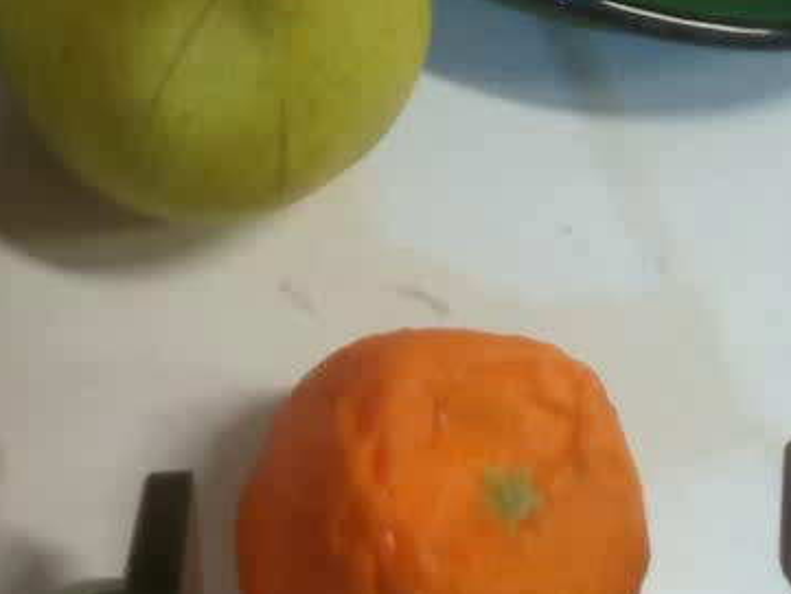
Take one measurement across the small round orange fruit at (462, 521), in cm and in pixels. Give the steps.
Physical size ≈ 6.3 cm
Edges: (235, 521), (645, 521)
Size in pixels = 645 − 235 = 410 px
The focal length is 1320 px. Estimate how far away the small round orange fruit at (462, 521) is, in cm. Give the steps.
Distance = focal length × physical size ÷ size in pixels = 1320 × 6.3 ÷ 410 = 20.3 cm
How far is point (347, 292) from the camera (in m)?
0.251
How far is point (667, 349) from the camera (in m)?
0.260
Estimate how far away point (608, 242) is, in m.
0.267
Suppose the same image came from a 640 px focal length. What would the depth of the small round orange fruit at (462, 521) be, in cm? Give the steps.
Distance = focal length × physical size ÷ size in pixels = 640 × 6.3 ÷ 410 = 9.8 cm
